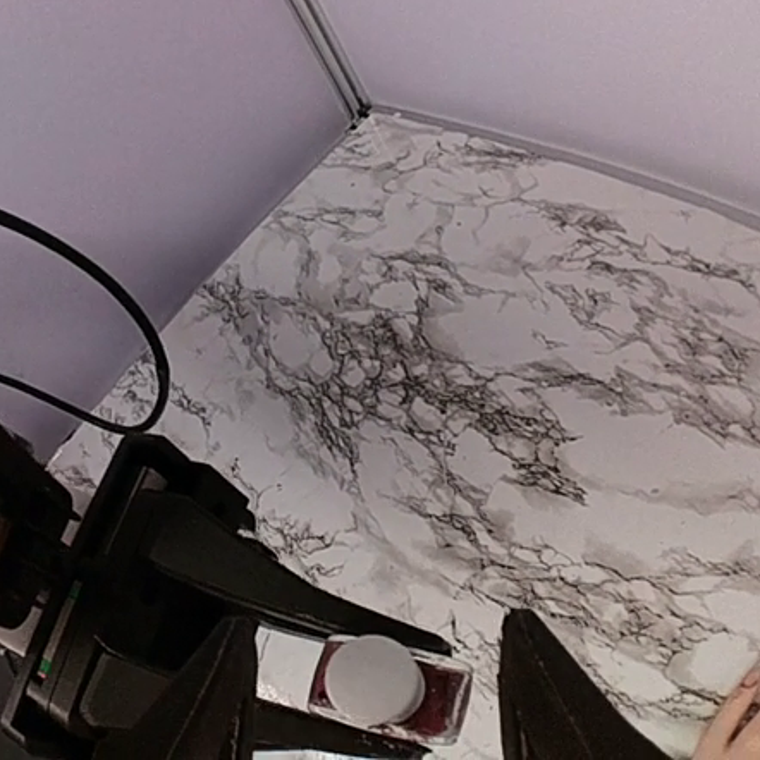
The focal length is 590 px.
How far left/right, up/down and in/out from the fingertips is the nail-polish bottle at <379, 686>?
right by 0 centimeters; down by 0 centimeters; back by 1 centimeter

